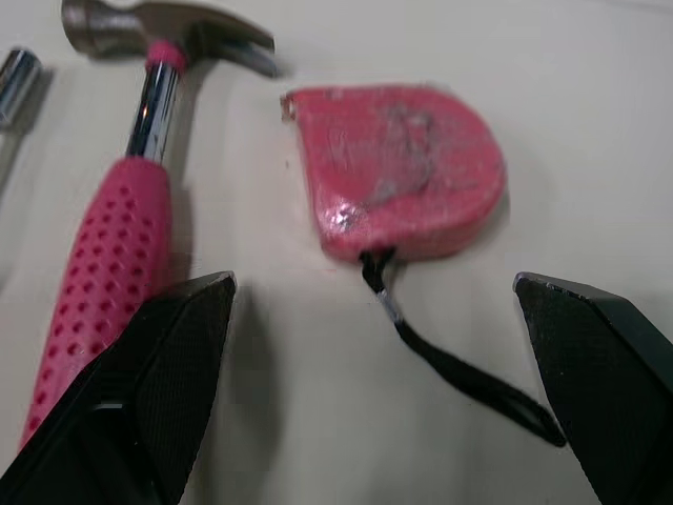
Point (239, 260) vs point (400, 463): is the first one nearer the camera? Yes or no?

no

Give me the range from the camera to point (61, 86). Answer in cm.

About 14.0 cm.

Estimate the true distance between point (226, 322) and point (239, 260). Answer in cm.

Around 2.0 cm.

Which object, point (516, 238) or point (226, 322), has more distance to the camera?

Looks like point (516, 238).

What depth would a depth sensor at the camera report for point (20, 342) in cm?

9.3 cm or so.

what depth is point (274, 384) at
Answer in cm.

Approximately 9.5 cm.

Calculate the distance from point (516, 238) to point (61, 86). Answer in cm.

Estimated: 15.8 cm.

